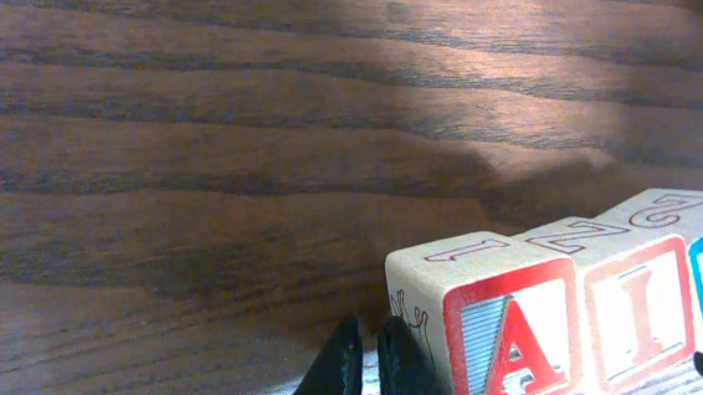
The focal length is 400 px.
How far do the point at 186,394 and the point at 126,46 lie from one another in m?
0.073

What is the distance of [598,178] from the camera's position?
11.3 centimetres

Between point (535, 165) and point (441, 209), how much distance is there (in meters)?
0.030

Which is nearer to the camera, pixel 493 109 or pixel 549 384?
pixel 549 384

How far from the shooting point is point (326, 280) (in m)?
0.094

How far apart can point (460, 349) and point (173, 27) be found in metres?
0.083

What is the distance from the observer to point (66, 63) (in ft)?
0.254

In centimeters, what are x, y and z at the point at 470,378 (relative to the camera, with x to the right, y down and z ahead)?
(2.2, 3.3, 7.2)

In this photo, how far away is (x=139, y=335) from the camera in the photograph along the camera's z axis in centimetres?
8.5

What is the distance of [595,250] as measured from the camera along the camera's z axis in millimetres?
85

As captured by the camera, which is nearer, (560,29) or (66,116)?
(66,116)

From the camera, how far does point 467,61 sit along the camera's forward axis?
99 mm

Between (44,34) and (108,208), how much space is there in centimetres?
3.4

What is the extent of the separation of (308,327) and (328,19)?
0.070 meters

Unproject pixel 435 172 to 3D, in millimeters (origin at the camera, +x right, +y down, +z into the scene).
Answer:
(21, -6, 99)

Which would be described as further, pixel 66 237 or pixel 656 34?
pixel 656 34

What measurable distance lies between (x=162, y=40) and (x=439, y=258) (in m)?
0.072

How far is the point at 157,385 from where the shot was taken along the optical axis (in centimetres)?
8.6

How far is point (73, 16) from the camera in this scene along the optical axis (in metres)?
0.077

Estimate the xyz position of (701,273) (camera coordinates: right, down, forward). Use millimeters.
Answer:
(77, 17, 85)

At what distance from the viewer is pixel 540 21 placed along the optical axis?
0.341 feet
